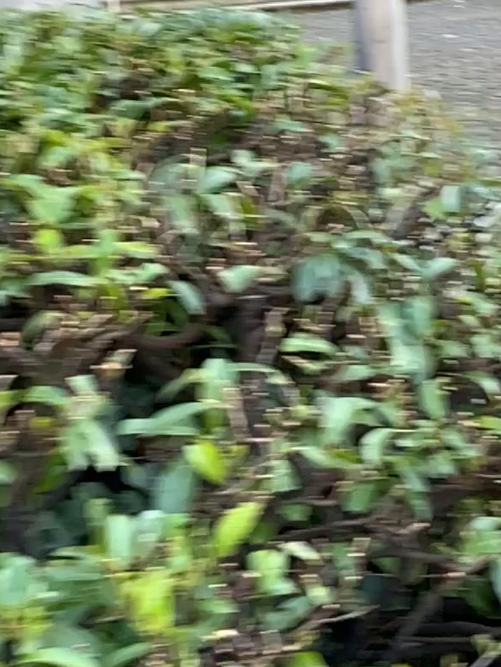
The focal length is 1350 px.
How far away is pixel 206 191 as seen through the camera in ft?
6.20

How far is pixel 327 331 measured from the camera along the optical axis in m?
1.81

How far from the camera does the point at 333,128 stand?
2.07 meters

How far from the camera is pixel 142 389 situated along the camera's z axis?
1601 mm

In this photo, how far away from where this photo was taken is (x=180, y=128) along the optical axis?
2070 mm

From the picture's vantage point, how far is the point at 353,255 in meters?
1.82

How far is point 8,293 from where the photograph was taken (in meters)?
1.68

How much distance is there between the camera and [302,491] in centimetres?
149

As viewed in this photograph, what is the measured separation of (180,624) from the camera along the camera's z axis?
1325mm
